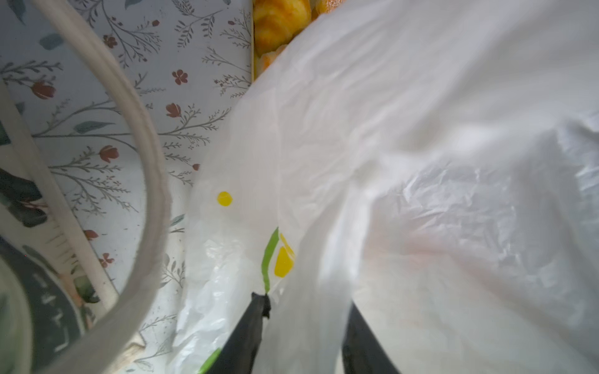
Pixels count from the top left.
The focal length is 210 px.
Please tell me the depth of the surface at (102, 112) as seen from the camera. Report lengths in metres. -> 0.212m
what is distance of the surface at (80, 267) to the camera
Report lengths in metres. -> 0.188m
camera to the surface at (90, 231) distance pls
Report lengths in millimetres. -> 197mm
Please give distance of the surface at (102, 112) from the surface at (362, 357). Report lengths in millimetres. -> 289mm
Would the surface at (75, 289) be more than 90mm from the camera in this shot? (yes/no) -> yes
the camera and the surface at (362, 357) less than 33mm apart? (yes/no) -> no
